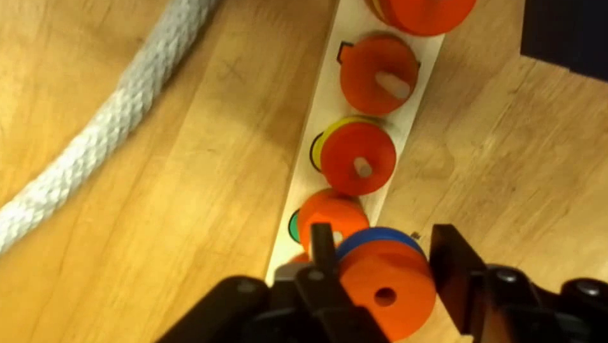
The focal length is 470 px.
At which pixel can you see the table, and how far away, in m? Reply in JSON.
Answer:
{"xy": [209, 234], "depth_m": 0.271}

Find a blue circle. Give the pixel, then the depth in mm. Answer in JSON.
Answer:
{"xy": [380, 234], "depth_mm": 170}

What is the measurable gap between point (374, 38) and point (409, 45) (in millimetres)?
26

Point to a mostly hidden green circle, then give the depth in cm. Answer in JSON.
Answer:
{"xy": [294, 226], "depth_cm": 26.0}

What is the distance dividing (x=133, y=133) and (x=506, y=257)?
0.24m

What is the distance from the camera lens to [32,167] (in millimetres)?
246

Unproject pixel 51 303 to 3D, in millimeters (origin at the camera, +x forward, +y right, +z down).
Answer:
(280, -153, 80)

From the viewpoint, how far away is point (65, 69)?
22.9 cm

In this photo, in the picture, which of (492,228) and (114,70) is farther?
(492,228)

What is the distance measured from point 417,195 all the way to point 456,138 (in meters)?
0.04

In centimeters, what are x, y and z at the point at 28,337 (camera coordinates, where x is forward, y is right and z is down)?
(28.8, -17.3, 10.4)

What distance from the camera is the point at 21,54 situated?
0.23 meters

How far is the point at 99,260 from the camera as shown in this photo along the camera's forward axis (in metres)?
0.27

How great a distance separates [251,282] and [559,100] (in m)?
0.22

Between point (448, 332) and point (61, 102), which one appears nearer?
point (61, 102)

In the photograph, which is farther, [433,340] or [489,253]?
[433,340]

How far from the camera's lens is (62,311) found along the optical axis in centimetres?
28.2

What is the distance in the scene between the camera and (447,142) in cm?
26.2

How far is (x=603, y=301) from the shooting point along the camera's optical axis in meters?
0.11

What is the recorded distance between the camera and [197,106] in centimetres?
24.2

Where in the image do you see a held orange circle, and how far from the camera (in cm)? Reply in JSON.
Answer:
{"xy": [393, 292], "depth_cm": 16.3}
